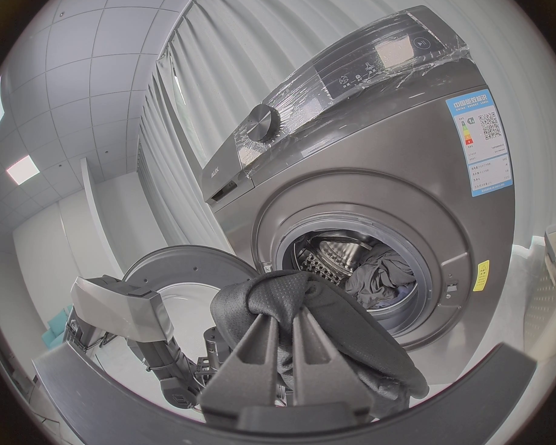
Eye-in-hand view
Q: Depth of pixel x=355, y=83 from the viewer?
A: 12.6 cm
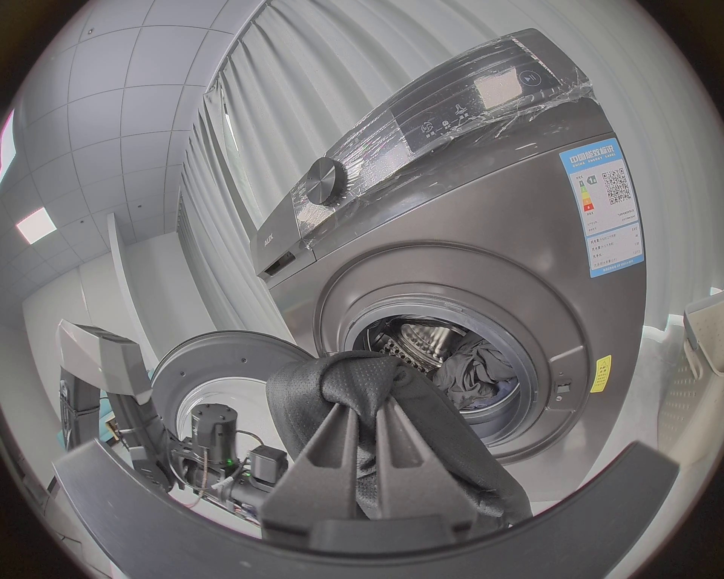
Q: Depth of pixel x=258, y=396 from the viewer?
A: 31.2 cm
